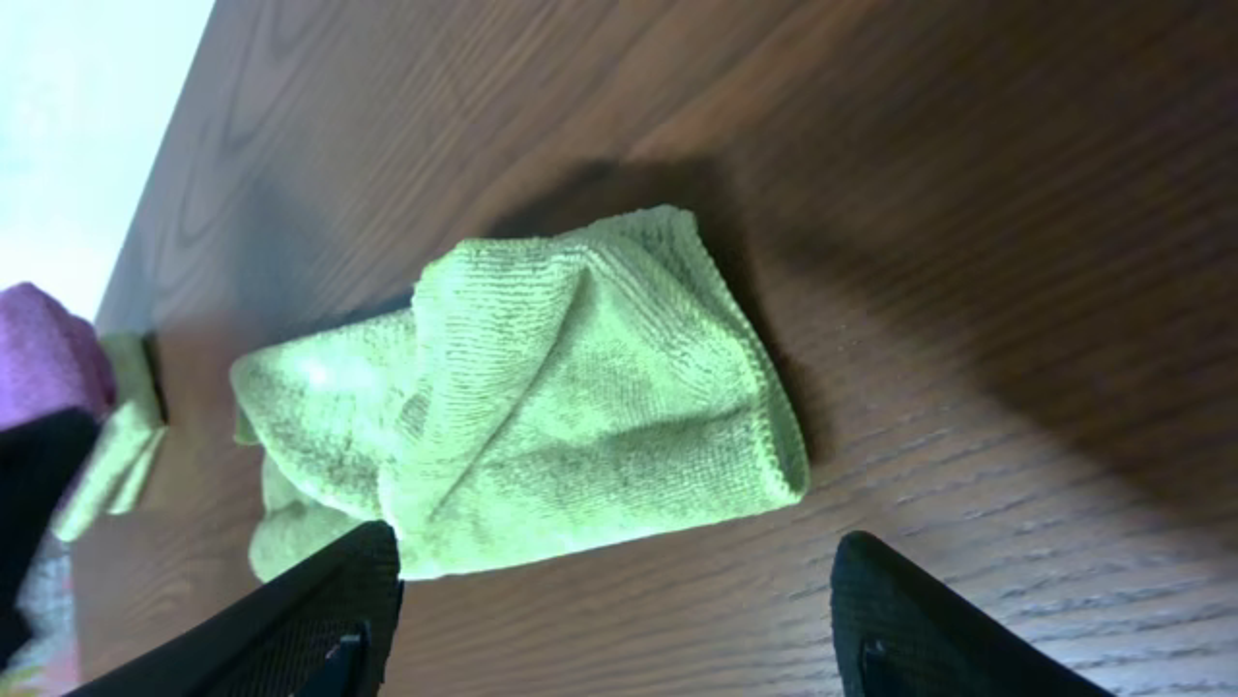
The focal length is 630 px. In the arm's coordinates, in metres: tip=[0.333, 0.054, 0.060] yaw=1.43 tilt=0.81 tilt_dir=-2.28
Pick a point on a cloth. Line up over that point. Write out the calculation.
Cloth: at (544, 417)
Going straight down, the gripper lands at: (795, 496)
Error right in the image ≈ -0.083 m
Error up in the image ≈ 0.009 m
Image right, in the arm's axes = (cos(yaw), sin(yaw)) = (cos(1.43), sin(1.43)) = (0.140, 0.990)
Image up, in the arm's axes = (-sin(yaw), cos(yaw)) = (-0.990, 0.140)
Move = error right · image right + error up · image up = -0.083 · (0.140, 0.990) + 0.009 · (-0.990, 0.140) = (-0.021, -0.081) m
Target = tip + move = (0.333, 0.054) + (-0.021, -0.081) = (0.312, -0.027) m
Length of the move = √((-0.021)² + (-0.081)²) = 0.084 m
Lined up before moving (within 0.02 m)? 0.084 ≥ 0.02, so no
